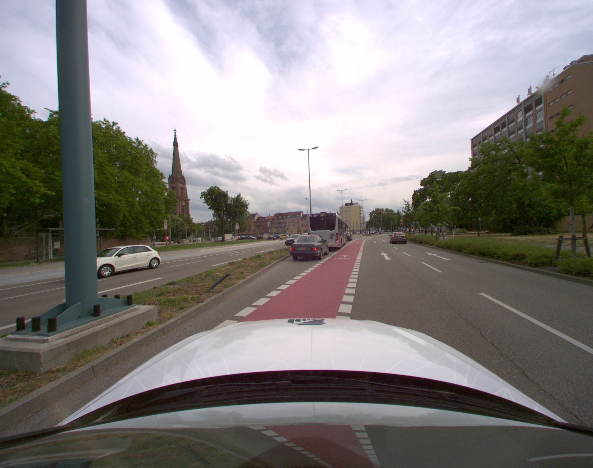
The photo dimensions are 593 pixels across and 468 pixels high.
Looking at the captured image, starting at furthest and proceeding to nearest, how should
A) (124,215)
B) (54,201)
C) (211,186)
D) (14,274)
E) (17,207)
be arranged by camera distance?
(211,186) > (124,215) > (54,201) > (17,207) > (14,274)

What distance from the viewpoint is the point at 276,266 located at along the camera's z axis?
34.7 ft

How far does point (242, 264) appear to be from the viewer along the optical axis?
36.0 ft

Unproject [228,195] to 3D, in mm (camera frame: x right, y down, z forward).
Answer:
(-12988, -7241, 43931)

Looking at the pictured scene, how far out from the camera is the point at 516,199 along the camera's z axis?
24317mm

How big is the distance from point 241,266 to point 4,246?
2638 cm

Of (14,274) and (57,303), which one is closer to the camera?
(57,303)

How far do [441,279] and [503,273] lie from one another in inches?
104

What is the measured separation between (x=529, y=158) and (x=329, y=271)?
8109 millimetres

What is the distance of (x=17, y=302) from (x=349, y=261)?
472 inches

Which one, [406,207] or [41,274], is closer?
[41,274]

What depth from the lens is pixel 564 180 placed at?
7185 millimetres

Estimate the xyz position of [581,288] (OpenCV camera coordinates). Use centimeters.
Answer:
(703, 134, 540)

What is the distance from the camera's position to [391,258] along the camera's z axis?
12906mm

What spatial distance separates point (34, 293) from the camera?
8119mm

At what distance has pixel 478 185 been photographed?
28.9 meters

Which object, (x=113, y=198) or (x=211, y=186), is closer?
(x=113, y=198)

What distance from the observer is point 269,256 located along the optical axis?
1504 centimetres

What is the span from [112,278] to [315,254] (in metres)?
9.40

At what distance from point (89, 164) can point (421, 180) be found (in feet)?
281

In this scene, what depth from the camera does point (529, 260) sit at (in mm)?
8414

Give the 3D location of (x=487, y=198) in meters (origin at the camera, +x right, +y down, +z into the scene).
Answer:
(25.20, -4.55, 29.15)

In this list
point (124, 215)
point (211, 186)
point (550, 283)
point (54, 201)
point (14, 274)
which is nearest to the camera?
point (550, 283)
